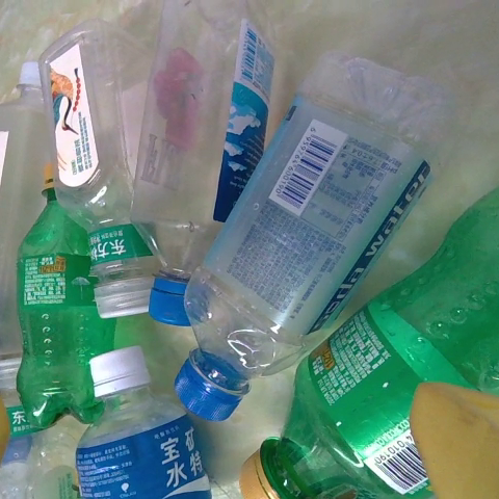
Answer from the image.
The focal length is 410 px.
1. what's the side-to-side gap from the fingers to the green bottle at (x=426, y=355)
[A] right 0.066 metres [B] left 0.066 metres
A
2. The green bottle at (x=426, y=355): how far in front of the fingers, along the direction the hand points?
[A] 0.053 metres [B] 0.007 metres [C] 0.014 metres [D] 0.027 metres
D
